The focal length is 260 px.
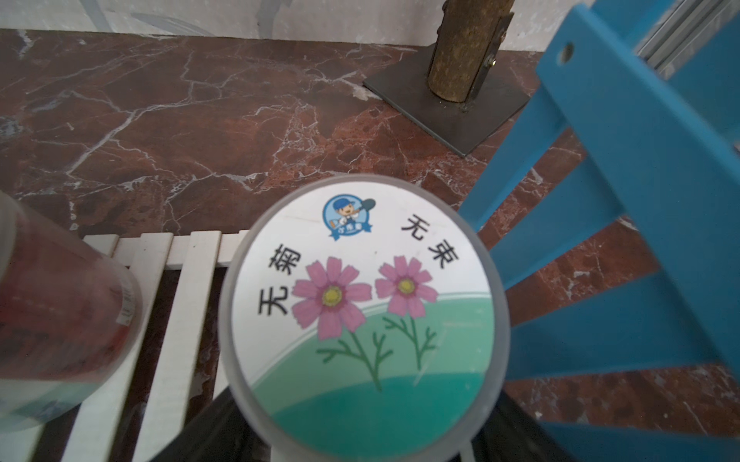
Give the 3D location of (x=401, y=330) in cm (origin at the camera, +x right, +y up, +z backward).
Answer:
(1.1, -2.4, -7.0)

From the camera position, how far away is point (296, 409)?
0.061 meters

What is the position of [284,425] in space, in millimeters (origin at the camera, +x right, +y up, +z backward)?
(-18, -41, -60)

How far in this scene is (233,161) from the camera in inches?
9.19

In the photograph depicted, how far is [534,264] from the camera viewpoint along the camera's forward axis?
0.371 ft

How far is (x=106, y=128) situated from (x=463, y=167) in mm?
338

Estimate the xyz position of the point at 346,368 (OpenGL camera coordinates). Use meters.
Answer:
(-0.004, -0.032, -0.066)

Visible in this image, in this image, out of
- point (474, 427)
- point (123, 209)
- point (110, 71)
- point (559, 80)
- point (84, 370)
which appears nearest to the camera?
point (474, 427)

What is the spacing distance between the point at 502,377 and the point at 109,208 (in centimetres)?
27.4

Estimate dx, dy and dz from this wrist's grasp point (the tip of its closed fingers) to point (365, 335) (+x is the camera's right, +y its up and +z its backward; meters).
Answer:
(0.000, 0.025, 0.026)

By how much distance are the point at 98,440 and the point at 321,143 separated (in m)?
0.233

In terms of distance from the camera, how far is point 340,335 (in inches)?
2.71

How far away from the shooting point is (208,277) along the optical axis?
0.534 ft

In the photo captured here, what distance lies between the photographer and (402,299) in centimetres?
7.4

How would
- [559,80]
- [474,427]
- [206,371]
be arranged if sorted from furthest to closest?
[206,371] > [559,80] > [474,427]

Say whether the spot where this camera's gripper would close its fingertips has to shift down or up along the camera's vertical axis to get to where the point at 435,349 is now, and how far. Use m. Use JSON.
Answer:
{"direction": "up", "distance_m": 0.022}

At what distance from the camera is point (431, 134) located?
0.270 metres

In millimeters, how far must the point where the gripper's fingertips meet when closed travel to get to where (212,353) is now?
113

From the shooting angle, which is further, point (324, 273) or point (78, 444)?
point (78, 444)

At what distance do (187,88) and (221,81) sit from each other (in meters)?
0.035

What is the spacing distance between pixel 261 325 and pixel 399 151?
221 millimetres

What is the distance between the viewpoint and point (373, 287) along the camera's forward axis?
0.248 ft

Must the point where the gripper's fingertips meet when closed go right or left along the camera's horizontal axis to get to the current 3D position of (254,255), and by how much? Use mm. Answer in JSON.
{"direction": "left", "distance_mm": 34}

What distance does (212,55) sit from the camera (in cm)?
30.8

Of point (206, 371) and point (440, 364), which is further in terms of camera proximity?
point (206, 371)

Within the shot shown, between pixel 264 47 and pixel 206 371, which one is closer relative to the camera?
pixel 206 371

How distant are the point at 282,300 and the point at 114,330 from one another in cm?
11.7
